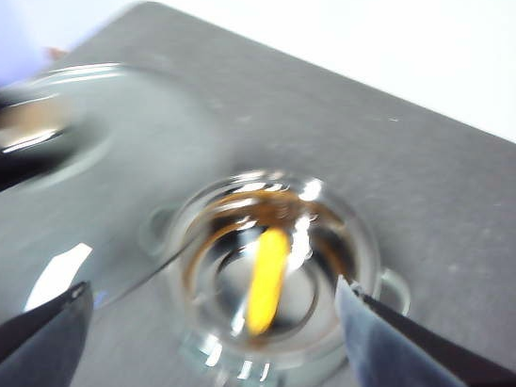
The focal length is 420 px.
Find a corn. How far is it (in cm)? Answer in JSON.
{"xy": [266, 281], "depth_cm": 49.6}
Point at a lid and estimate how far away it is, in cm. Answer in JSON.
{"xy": [131, 127], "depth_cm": 76.9}
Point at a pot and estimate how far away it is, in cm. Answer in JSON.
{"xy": [356, 234], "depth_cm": 47.1}
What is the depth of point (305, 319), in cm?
48.6
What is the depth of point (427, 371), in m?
0.088
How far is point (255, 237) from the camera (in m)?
0.561
